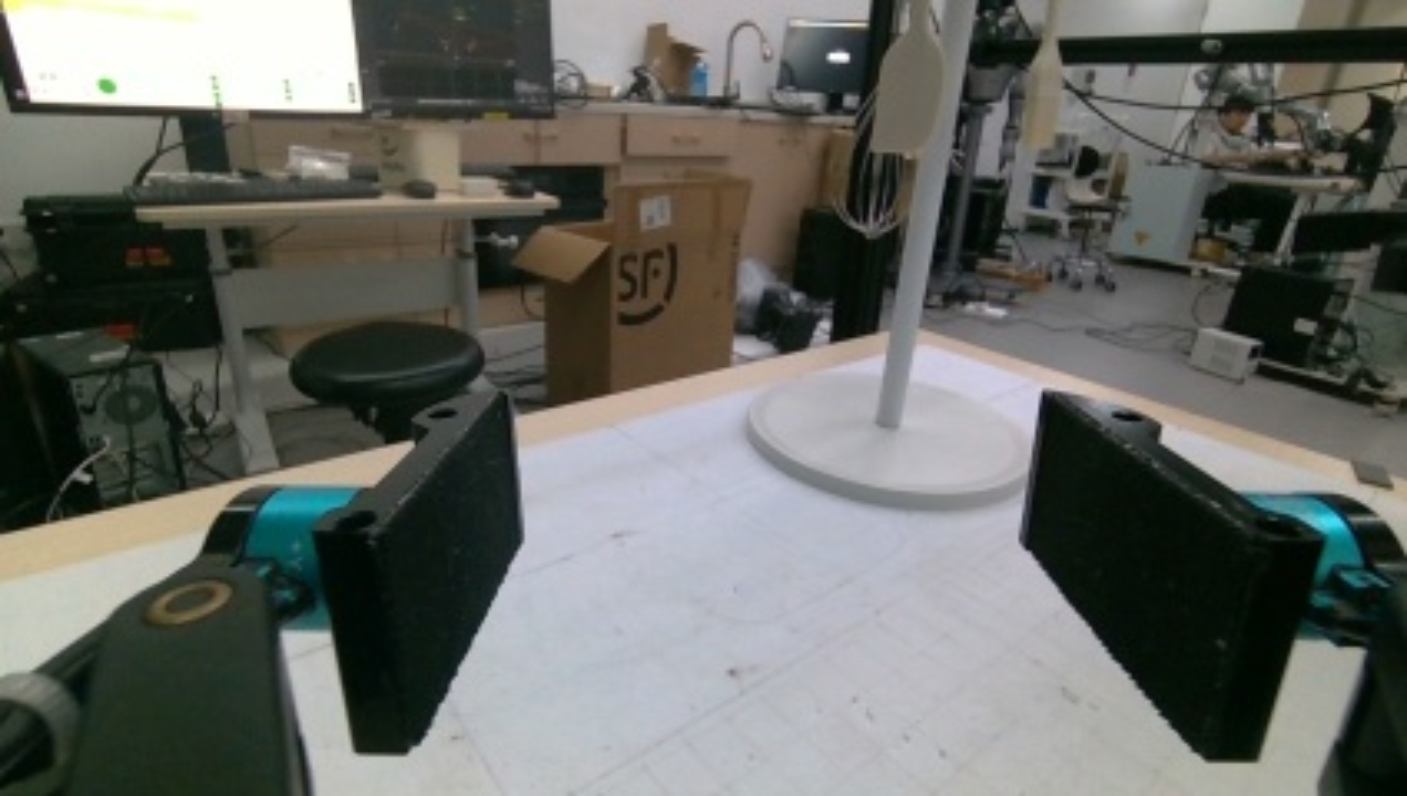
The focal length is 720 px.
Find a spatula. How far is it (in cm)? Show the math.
Position in the image: (910, 71)
Edges: (882, 74), (941, 81)
Apparent size = sqrt((941 - 882)^2 + (81 - 74)^2) = 59 px
Physical size: about 3.5 cm
Distance from the camera = focal length * physical size / apparent size = 720 * 3.5 / 59 = 42.7 cm
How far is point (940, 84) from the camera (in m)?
0.418
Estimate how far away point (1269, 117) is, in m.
4.048
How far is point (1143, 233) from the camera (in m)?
4.618
